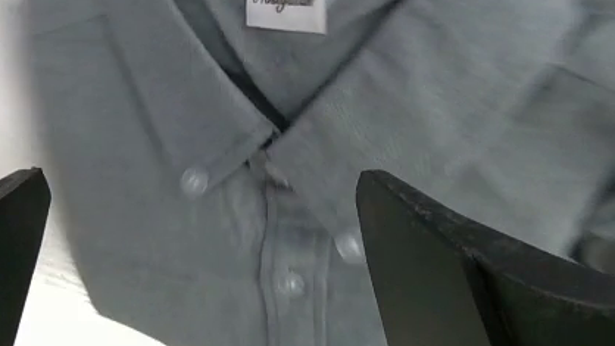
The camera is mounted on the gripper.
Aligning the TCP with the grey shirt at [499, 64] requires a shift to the right.
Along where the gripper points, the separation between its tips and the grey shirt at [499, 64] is 4.7 cm.
